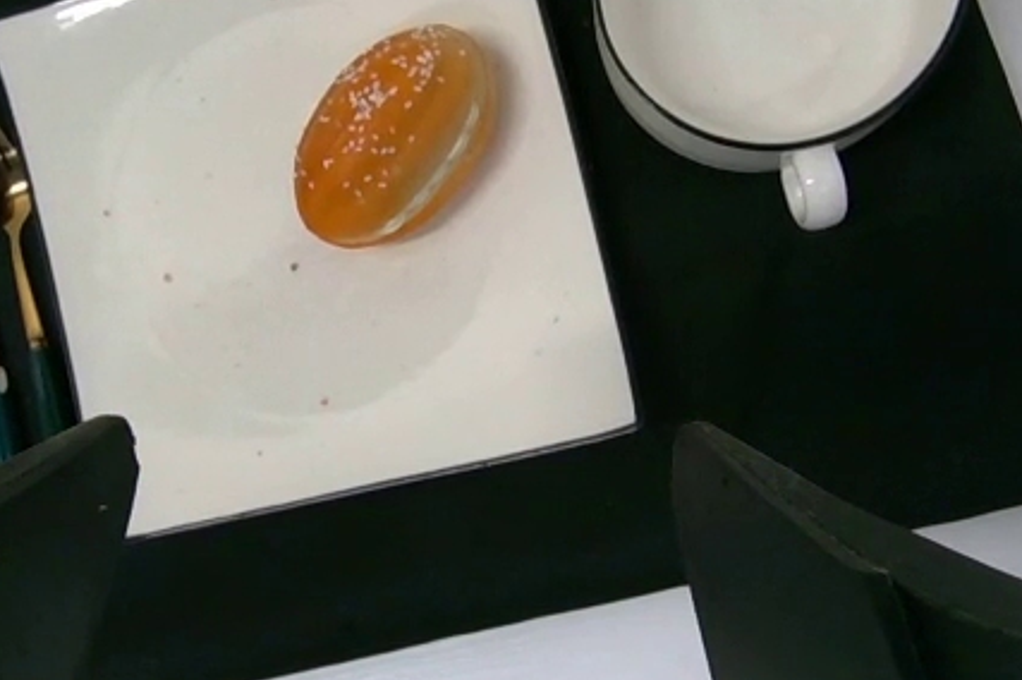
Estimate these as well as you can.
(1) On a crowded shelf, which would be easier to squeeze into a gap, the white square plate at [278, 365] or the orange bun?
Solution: the orange bun
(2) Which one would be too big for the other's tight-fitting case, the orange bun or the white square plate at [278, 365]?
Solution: the white square plate
